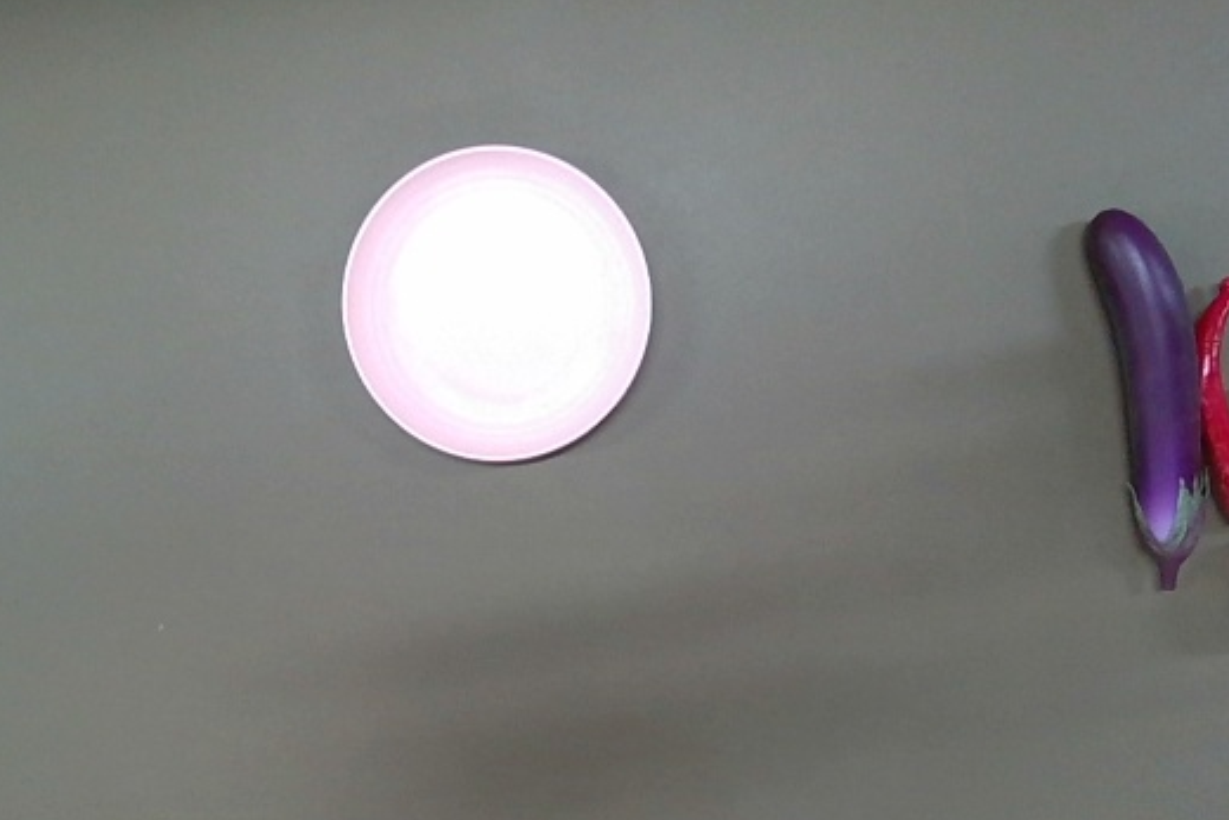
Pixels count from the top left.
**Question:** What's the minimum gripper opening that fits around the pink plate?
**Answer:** Approximately 7.7 inches

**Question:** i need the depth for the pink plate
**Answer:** Approximately 23.5 inches

